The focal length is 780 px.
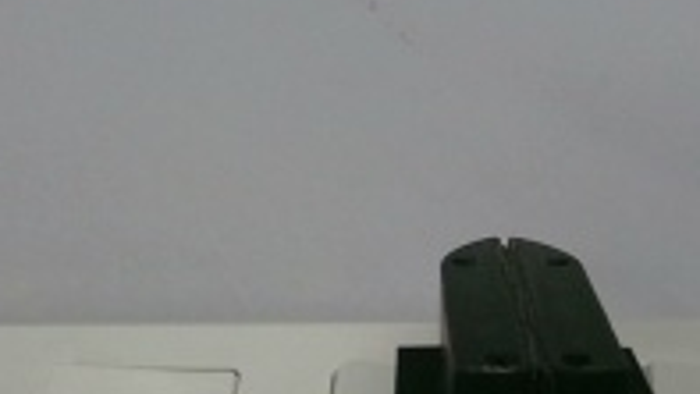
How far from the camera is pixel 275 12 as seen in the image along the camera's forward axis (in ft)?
0.700

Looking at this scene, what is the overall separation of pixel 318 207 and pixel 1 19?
12.2cm

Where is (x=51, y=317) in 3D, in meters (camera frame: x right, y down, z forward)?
(-0.059, 0.024, 0.160)

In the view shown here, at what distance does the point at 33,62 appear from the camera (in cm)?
21.6

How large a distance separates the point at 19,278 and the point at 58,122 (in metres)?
0.047

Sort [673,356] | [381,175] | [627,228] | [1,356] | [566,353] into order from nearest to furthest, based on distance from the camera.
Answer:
[566,353], [673,356], [1,356], [627,228], [381,175]

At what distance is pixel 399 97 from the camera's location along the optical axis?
185mm

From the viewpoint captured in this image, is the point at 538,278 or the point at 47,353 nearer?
the point at 538,278

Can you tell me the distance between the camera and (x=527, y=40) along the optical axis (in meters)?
0.190

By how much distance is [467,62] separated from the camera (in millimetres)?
189

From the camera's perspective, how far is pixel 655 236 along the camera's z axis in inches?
5.78

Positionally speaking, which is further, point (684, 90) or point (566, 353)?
point (684, 90)

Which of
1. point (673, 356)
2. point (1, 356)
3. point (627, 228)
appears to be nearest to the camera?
point (673, 356)

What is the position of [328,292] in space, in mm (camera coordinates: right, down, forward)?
(-4, 19, 152)

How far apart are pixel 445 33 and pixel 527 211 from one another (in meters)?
0.061

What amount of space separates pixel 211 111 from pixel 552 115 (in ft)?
0.266

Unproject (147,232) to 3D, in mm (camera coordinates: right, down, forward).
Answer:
(-43, 8, 170)

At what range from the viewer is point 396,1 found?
0.208m

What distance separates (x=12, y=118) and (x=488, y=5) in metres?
0.123

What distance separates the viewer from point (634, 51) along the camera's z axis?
182 millimetres

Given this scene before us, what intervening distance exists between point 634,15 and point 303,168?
0.091m

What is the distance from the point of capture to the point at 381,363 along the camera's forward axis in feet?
0.356

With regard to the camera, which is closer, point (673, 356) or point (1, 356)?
point (673, 356)
